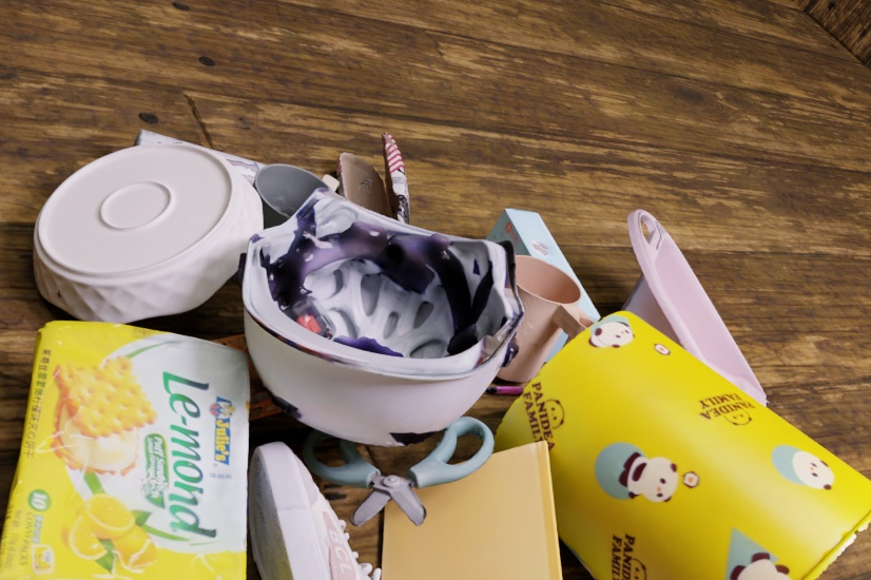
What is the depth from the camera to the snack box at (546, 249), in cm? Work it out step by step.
Edge pixels: (504, 209), (567, 338)
True size across the line of sight ≈ 16.0 cm
Apparent size = sqrt((567 - 504)^2 + (338 - 209)^2) = 144 px
Focal length ≈ 970 px
Distance from the camera = focal length * true size / apparent size = 970 * 16.0 / 144 = 107.8 cm
